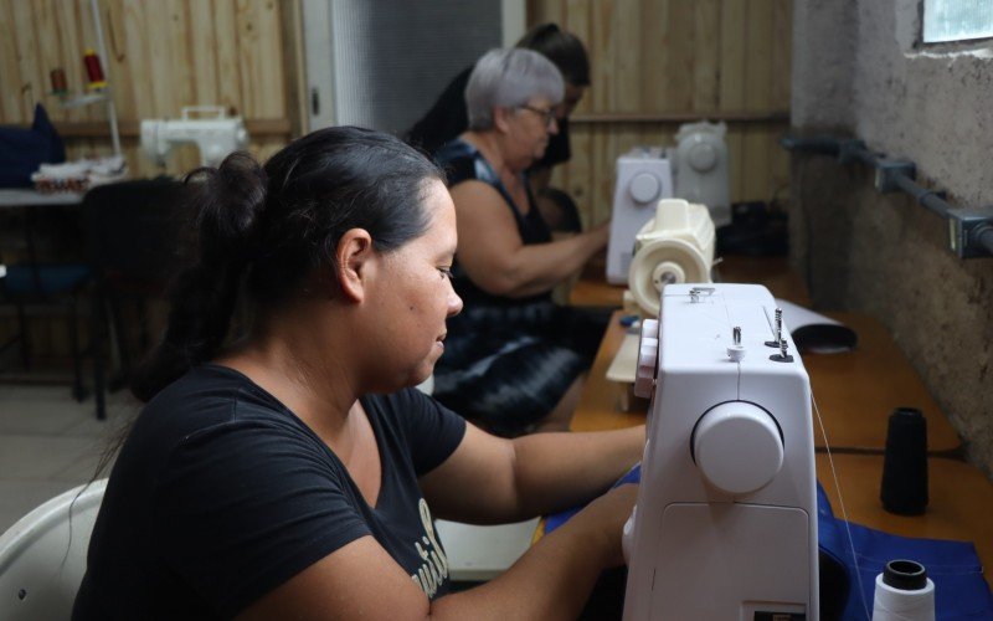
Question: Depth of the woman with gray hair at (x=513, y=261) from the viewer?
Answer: Close to 3.01 metres.

